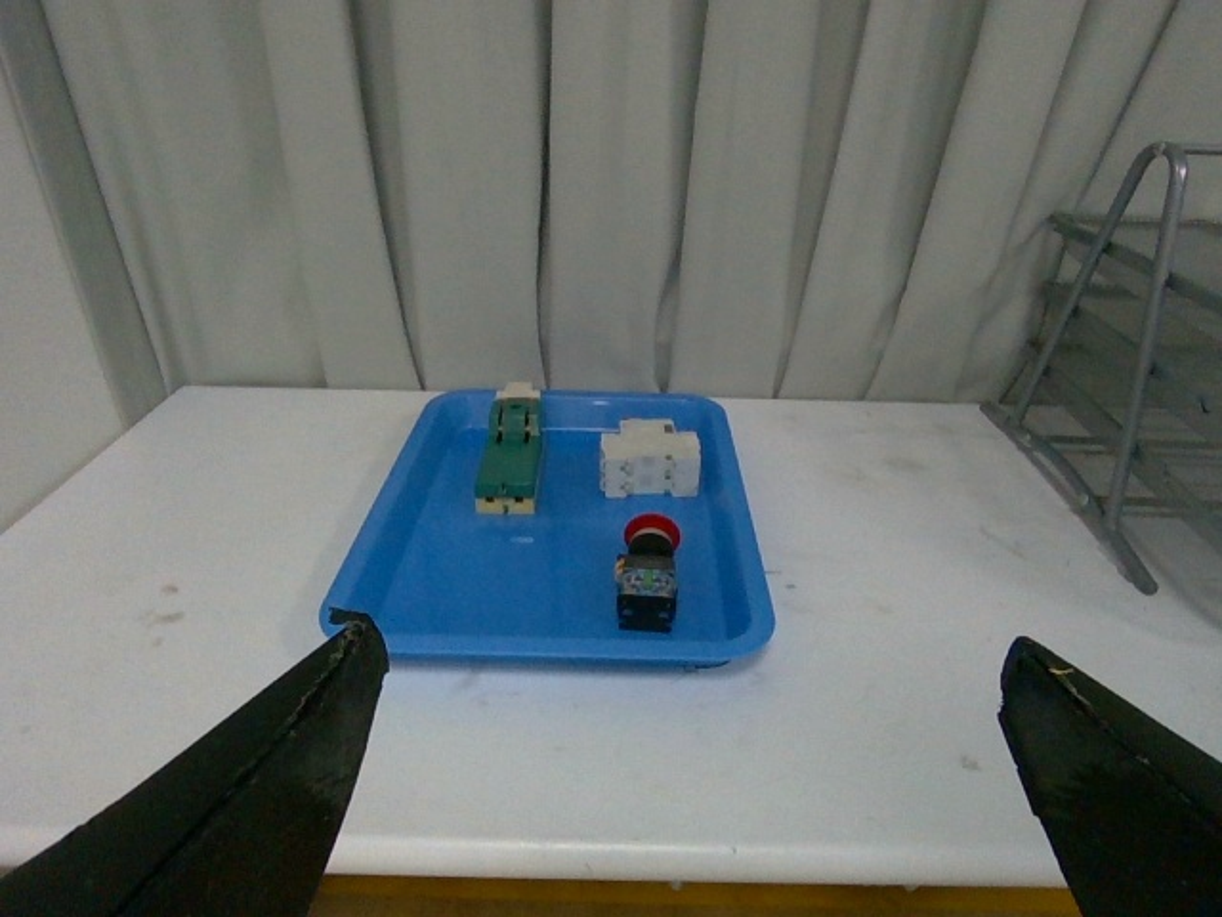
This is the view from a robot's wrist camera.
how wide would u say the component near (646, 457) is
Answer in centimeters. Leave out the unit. 7.6
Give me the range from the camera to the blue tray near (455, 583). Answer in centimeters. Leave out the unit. 50.8
